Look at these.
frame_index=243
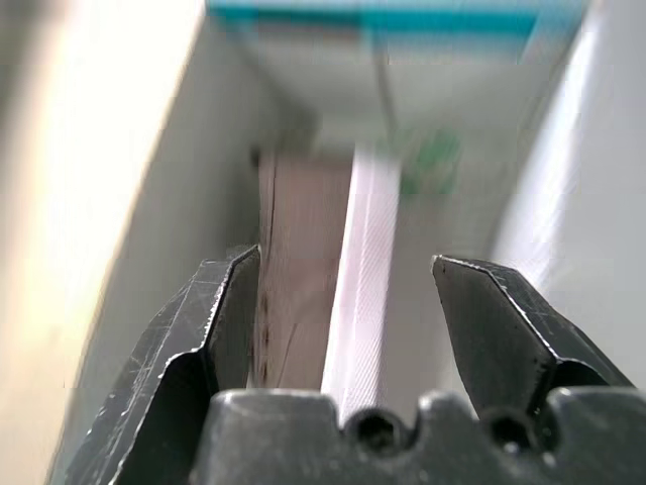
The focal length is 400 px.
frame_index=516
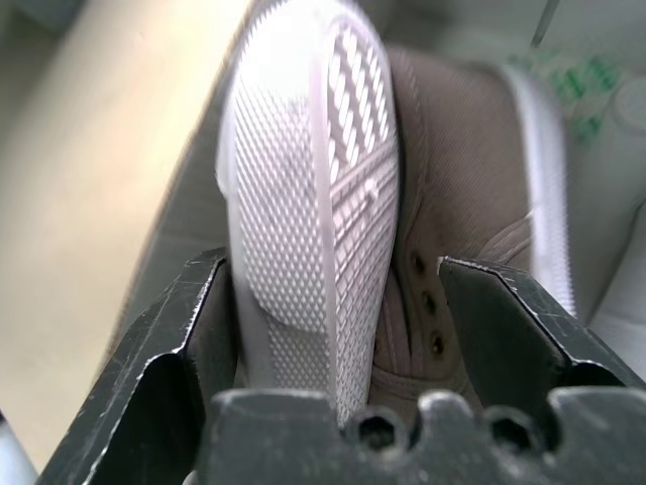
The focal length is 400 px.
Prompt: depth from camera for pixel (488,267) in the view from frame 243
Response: It's about 8.1 cm away.

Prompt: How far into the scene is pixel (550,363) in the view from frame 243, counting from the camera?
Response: It's roughly 6.1 cm from the lens.

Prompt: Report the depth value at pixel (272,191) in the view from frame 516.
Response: 7.6 cm or so.

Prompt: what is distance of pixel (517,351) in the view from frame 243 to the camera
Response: 6.8 cm from the camera.

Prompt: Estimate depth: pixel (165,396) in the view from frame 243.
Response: Roughly 5.7 cm from the viewpoint.

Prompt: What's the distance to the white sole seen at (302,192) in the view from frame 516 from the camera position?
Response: About 7.6 cm from the camera.

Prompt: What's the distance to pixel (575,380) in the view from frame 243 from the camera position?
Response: The camera is 6.1 cm from pixel (575,380) in the view from frame 243.

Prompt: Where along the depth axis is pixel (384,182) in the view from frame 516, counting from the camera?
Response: Around 9.8 cm.

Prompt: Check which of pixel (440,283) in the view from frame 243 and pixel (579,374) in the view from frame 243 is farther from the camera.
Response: Pixel (440,283) in the view from frame 243 lies farther out.

